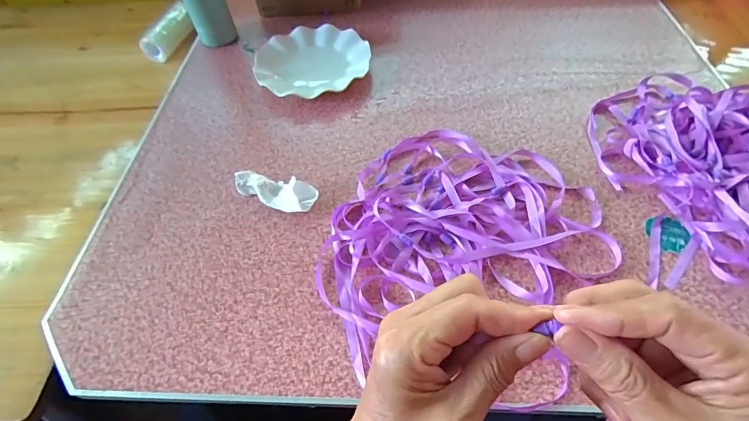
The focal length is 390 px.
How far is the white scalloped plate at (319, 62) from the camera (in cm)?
63.2
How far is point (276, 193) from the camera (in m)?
0.471
